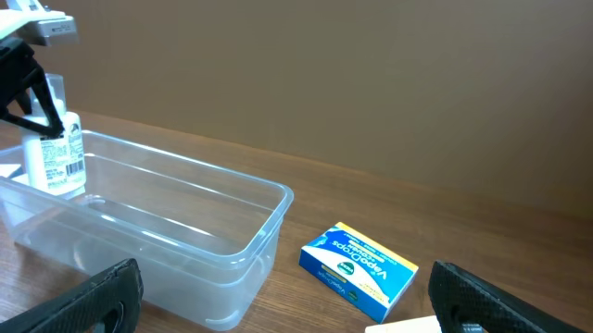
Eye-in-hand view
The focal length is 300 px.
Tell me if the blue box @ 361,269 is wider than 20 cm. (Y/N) N
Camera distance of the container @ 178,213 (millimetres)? 397 mm, roughly.
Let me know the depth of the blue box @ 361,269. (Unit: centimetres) About 33.0 cm from the camera.
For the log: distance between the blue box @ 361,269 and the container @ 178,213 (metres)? It's about 0.243 m.
